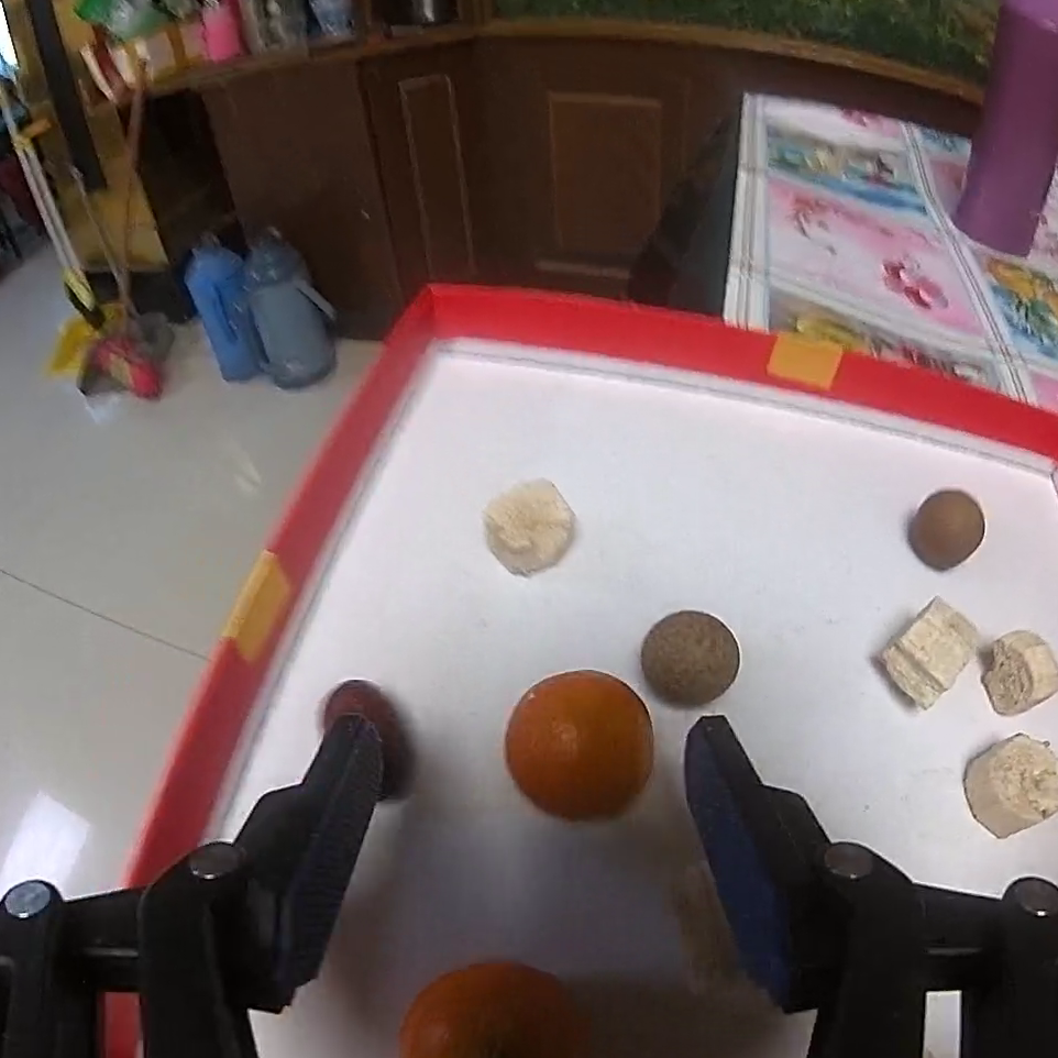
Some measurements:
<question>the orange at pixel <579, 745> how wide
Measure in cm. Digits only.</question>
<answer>3.1</answer>
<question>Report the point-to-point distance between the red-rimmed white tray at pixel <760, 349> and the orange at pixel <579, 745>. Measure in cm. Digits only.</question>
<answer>15.4</answer>
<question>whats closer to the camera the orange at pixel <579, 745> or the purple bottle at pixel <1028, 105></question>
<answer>orange</answer>
